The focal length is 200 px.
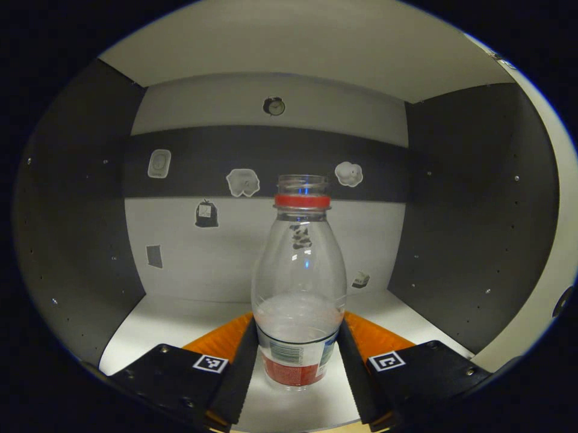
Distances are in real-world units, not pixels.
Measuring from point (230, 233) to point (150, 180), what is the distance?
157mm

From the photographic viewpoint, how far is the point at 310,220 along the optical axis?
92 mm

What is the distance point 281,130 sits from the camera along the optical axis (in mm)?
244

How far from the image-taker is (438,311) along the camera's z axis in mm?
191

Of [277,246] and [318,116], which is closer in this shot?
[277,246]

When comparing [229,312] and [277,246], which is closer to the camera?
[277,246]

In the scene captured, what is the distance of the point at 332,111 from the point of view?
0.815ft

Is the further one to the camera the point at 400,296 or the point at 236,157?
the point at 400,296

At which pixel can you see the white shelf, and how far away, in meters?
(183,313), 0.245 meters

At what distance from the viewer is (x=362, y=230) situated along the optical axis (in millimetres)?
297

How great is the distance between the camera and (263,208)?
26.6 cm

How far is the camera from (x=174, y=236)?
0.255 meters

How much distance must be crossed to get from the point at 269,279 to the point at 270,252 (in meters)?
0.016

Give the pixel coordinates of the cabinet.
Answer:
[76, 228]

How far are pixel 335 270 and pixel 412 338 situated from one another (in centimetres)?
24.6

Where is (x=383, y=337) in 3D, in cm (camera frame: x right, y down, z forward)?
(5.4, 8.0, 8.1)

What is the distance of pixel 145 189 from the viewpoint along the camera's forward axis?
23.0cm

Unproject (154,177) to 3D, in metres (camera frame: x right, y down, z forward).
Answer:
(-0.199, -0.066, 0.229)

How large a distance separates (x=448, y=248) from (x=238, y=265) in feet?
1.041
